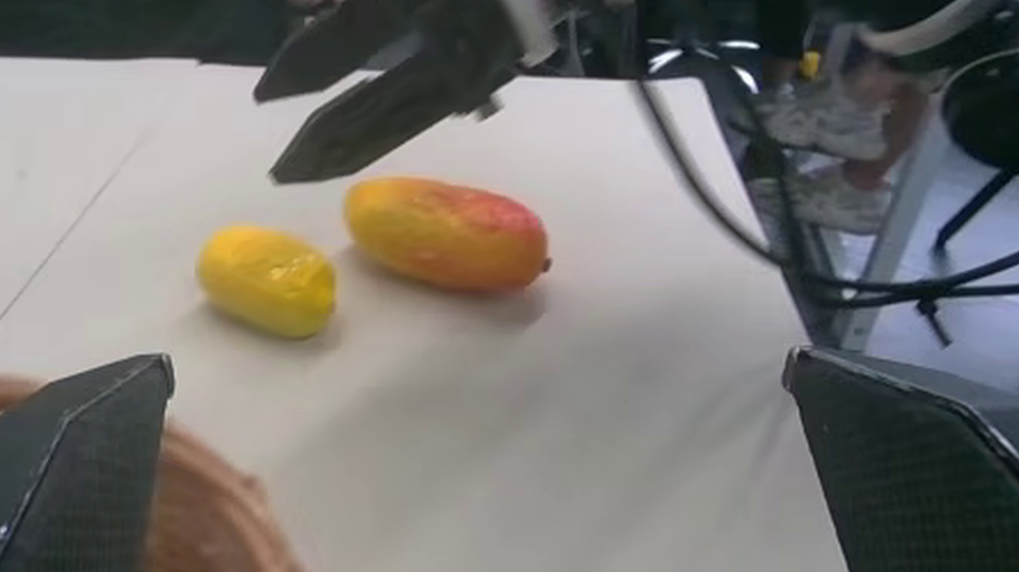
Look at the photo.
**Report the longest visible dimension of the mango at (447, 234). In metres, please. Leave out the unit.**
0.11

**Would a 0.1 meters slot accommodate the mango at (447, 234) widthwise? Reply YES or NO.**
YES.

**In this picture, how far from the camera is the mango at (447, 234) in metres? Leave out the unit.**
0.45

